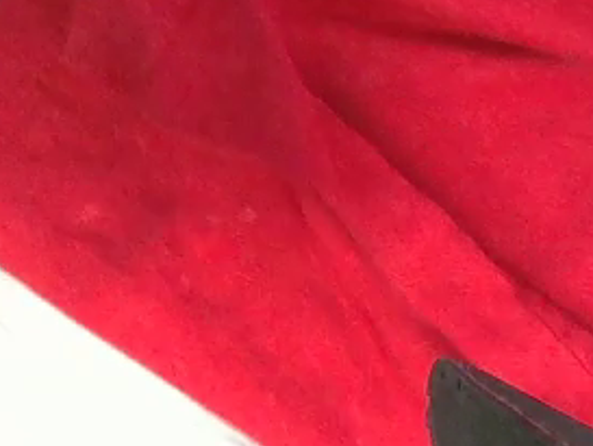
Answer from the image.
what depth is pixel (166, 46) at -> 7.9 in
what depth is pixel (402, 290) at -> 10.5 in
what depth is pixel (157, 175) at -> 9.2 in
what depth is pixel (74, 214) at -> 9.0 in
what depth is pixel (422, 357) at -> 10.8 in
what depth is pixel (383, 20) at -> 9.4 in
